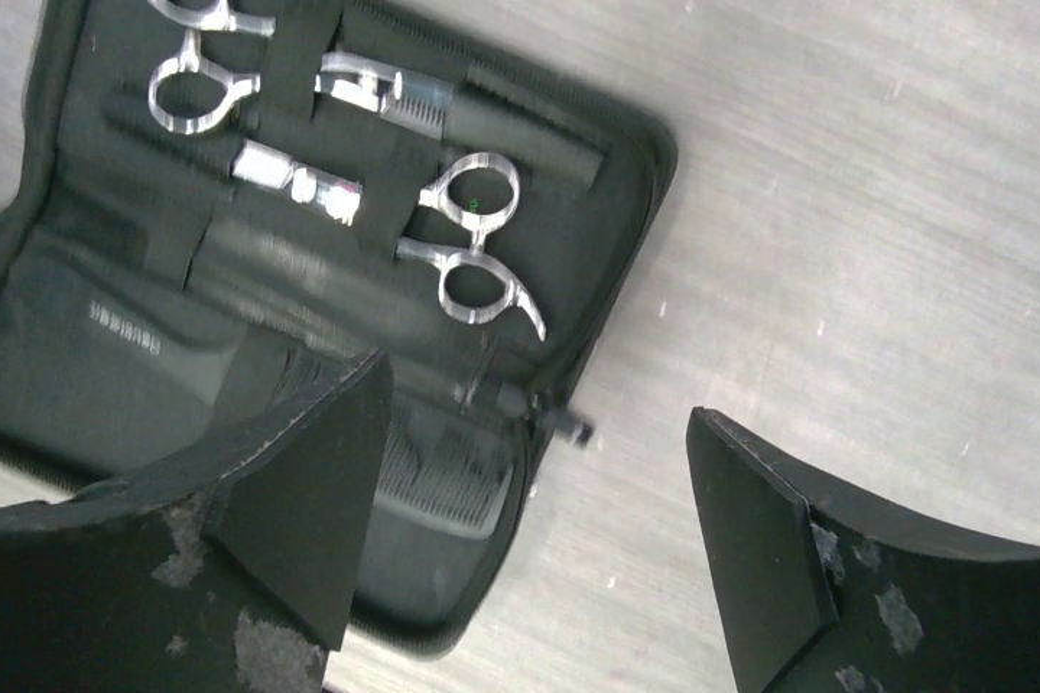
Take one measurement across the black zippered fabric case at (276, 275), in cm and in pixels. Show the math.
Real size ≈ 22.2 cm
Opposite edges: (24, 170), (567, 397)
Apparent size = √((567 − 24)² + (397 − 170)²) = 589 px
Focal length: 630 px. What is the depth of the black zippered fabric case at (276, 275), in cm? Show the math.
Distance = focal length × real size ÷ apparent size = 630 × 22.2 ÷ 589 = 23.7 cm
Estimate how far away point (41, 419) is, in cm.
23.7
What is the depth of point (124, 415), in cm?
23.5
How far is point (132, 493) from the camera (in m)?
0.080
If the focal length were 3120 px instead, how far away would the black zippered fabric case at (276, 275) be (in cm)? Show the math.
Distance = focal length × real size ÷ apparent size = 3120 × 22.2 ÷ 589 = 117.6 cm
